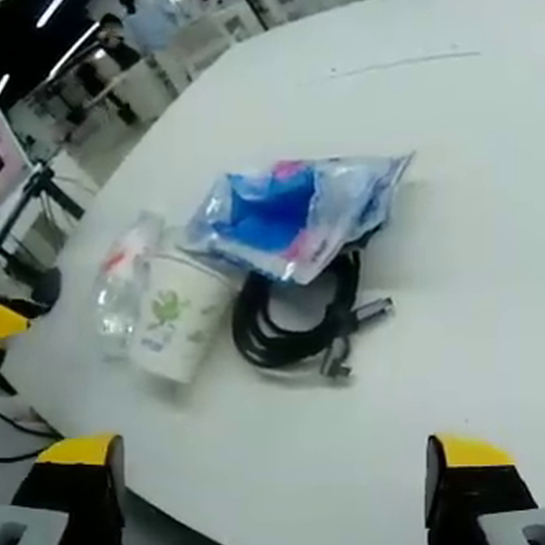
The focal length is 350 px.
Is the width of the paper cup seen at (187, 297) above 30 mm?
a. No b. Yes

b. Yes

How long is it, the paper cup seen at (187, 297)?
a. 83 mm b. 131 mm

a. 83 mm

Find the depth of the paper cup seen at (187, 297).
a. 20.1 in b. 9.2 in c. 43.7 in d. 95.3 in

b. 9.2 in

